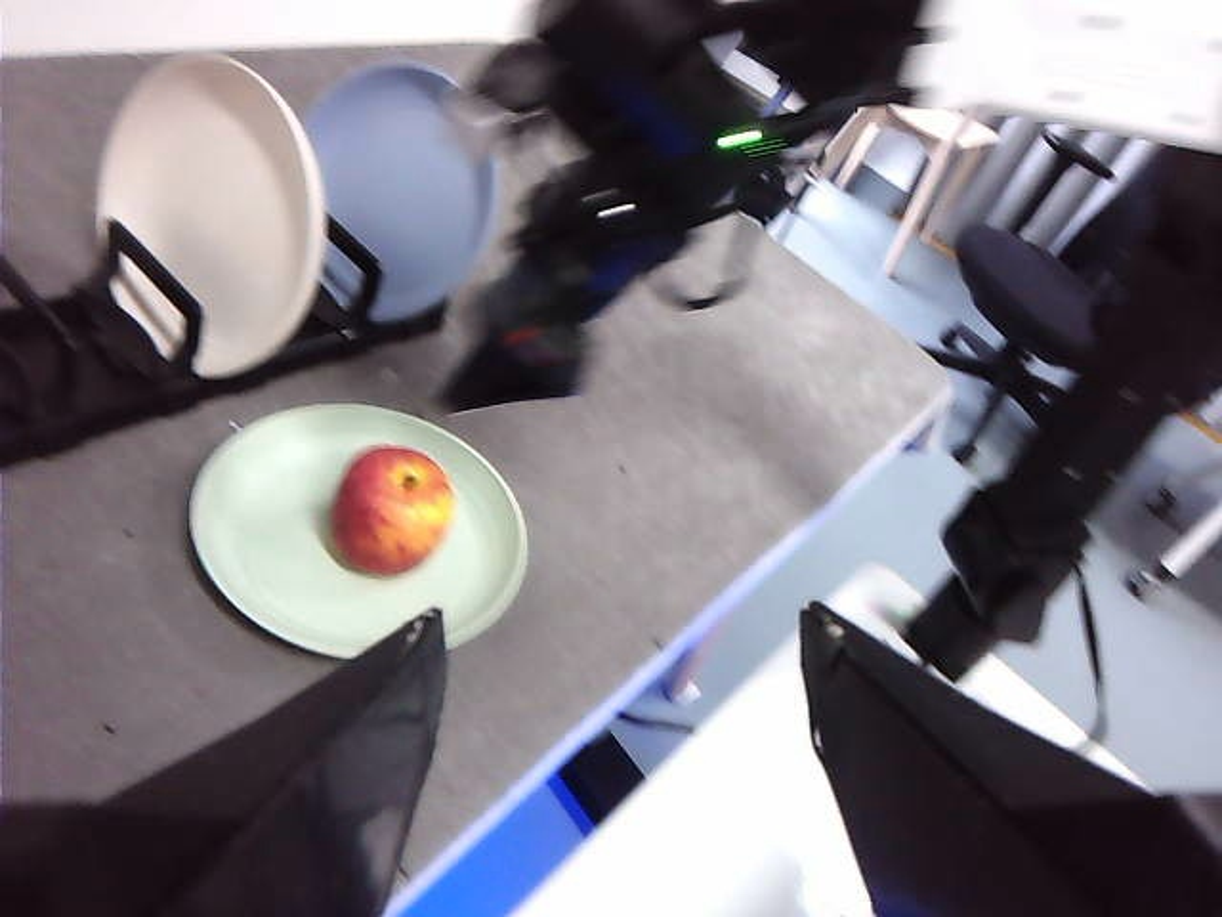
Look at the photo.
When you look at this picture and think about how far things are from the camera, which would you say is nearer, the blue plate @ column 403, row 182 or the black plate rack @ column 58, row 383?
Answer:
The black plate rack
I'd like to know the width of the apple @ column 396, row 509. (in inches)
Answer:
2.7 inches
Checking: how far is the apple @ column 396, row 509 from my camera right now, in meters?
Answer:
0.517 meters
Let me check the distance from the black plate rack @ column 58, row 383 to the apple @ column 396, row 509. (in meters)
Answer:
0.231 meters
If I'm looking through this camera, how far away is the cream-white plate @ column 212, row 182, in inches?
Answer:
23.2 inches
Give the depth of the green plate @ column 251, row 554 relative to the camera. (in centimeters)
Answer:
52.2 centimeters
